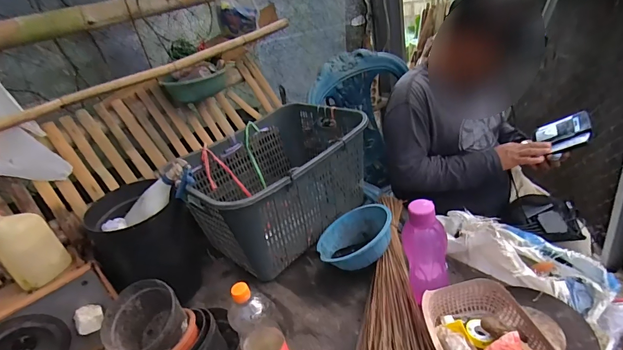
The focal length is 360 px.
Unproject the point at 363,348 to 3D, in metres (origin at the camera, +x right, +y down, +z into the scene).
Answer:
(0.105, 0.351, 0.735)

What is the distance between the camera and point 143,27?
112.9cm

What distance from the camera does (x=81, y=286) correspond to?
33.72 inches

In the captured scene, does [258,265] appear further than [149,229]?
Yes

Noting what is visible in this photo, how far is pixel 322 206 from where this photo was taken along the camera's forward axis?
1.045m

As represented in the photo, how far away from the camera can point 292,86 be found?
64.55 inches

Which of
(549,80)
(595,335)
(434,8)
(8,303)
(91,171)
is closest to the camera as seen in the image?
(595,335)

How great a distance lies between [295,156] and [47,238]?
79.2 centimetres

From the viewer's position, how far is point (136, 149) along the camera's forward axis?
1.105 metres

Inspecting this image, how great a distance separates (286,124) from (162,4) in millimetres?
535

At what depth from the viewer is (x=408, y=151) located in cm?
110.1

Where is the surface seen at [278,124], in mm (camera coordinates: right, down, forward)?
(-118, -181, 1316)

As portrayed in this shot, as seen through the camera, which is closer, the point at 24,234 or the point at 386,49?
the point at 24,234

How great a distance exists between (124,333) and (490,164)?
3.260 feet

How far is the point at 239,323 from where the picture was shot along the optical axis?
0.640m

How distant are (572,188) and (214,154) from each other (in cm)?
160.5

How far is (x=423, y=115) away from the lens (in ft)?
3.564

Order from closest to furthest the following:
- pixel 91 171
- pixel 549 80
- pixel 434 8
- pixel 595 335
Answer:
1. pixel 595 335
2. pixel 91 171
3. pixel 549 80
4. pixel 434 8

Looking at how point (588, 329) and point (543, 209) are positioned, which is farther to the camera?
point (543, 209)

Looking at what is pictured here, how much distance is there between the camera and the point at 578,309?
2.599 feet

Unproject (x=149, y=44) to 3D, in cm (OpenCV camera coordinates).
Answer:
(-51.8, -41.9, 116.2)

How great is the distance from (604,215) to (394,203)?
3.632 ft

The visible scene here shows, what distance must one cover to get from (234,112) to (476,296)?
0.948m
